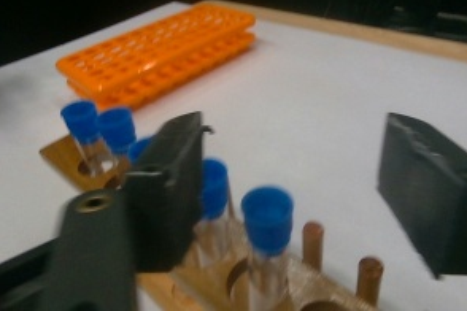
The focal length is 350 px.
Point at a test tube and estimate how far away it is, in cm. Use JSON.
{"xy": [80, 111], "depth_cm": 16.9}
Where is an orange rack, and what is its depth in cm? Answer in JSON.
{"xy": [140, 64], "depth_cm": 39.7}
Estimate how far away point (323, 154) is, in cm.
30.9
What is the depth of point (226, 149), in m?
0.329
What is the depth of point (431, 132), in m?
0.084
